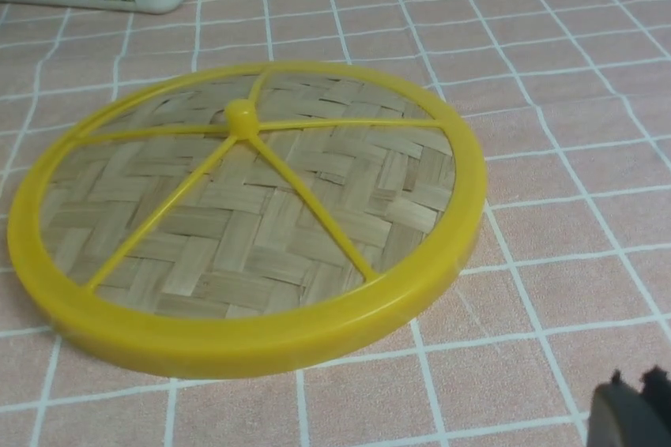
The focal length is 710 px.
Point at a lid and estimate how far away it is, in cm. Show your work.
Position in the image: (246, 220)
Endpoints: (11, 260), (486, 181)
Apparent size = √((486 − 11)² + (260 − 181)²) = 482 px
Actual size ≈ 21.4 cm
Depth = focal length × actual size ÷ apparent size = 710 × 21.4 ÷ 482 = 31.5 cm
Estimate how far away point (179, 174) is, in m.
0.338
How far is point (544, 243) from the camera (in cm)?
32.7
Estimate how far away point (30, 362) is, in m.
0.300
